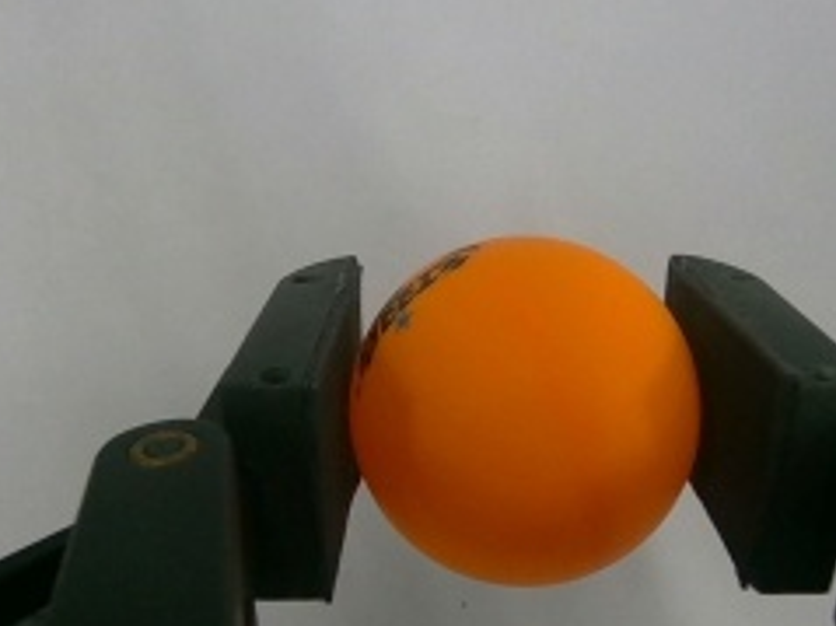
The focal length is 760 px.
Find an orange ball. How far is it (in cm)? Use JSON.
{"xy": [526, 382], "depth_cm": 8.8}
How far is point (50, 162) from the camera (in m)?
0.171
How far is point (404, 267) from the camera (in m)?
0.165
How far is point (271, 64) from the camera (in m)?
0.168
